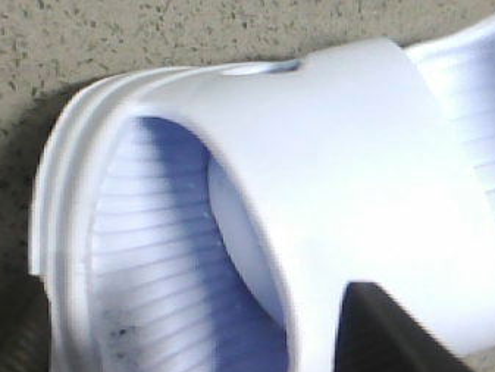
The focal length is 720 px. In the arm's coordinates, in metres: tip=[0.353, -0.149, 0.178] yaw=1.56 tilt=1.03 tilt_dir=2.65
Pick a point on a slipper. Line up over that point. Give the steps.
Slipper: at (149, 205)
Spot straight below the gripper: (83, 362)
Offset right in the image ≈ 0.017 m
Offset up in the image ≈ 0.038 m
Image right, in the arm's axes = (cos(yaw), sin(yaw)) = (cos(1.56), sin(1.56)) = (0.011, 1.000)
Image up, in the arm's axes = (-sin(yaw), cos(yaw)) = (-1.000, 0.011)
Move = offset right · image right + offset up · image up = 0.017 · (0.011, 1.000) + 0.038 · (-1.000, 0.011) = (-0.038, 0.017) m
Target = tip + move = (0.353, -0.149) + (-0.038, 0.017) = (0.315, -0.132) m
Length of the move = √((-0.038)² + 0.017²) = 0.042 m
Lined up already (within 0.02 m)? 0.042 ≥ 0.02, so no
